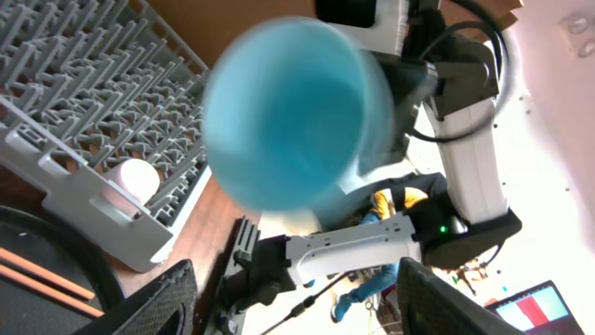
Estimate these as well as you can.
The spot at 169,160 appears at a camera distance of 60 cm.
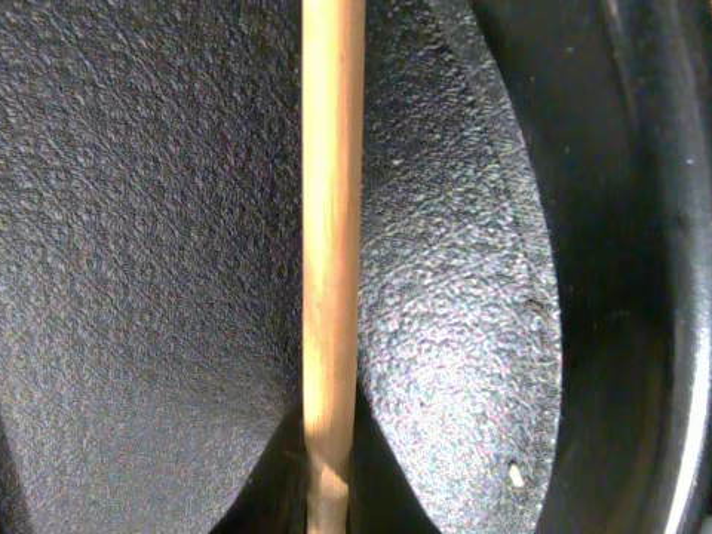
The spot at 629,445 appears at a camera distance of 9 cm.
